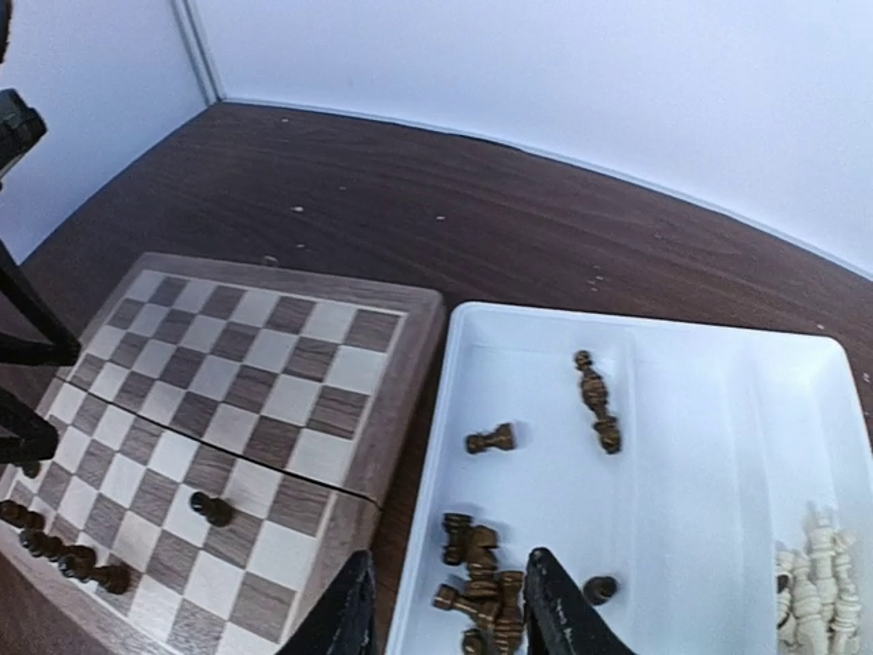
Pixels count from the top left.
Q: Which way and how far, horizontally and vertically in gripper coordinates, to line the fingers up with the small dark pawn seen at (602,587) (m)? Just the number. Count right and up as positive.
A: [0.078, -0.114]
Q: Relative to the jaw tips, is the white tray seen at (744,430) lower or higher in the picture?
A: higher
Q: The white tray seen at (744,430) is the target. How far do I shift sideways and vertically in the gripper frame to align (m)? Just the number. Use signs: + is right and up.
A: [0.181, -0.067]
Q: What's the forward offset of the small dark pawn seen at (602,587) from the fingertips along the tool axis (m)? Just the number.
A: 0.066
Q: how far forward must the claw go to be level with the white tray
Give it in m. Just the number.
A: 0.128
